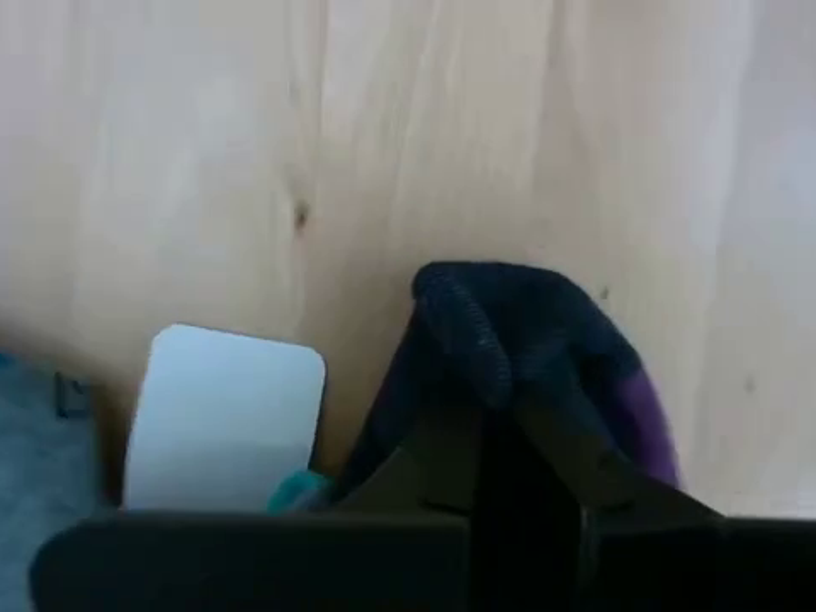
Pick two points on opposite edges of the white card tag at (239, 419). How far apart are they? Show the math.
Real span ≈ 3.8 cm
Edges: (135, 416), (319, 422)
Apparent span = sqrt((319 - 135)^2 + (422 - 416)^2) = 184 px
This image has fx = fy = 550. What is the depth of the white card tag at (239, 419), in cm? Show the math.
Depth = focal length * real span / apparent span = 550 * 3.8 / 184 = 11.4 cm
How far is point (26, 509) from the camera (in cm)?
9.7
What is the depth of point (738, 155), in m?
0.128
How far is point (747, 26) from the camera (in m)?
0.123
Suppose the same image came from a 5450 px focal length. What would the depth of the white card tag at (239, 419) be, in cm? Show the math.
Depth = focal length * real span / apparent span = 5450 * 3.8 / 184 = 112.6 cm
